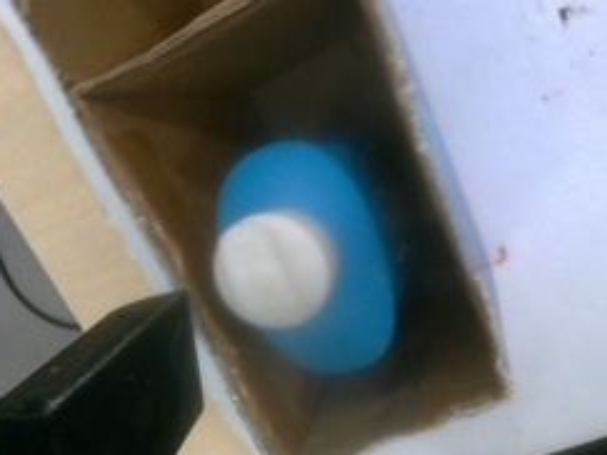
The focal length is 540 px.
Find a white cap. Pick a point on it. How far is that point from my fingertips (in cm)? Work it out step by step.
Where the fingertips would meet: pixel (429, 331), depth ≈ 11.2 cm
White cap: pixel (273, 268), depth ≈ 14.5 cm
Ahead = object depth - fingertip depth = 14.5 - 11.2 = 3.3 cm
Right of the fingertips ≈ -3.8 cm
Down from the fingertips ≈ -1.5 cm
Total distance = √(ahead² + right² + down²) = √(3.3² + (-3.8)² + (-1.5)²) = 5.3 cm
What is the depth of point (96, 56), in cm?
18.9
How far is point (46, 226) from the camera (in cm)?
37.8
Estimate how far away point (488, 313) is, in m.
0.174
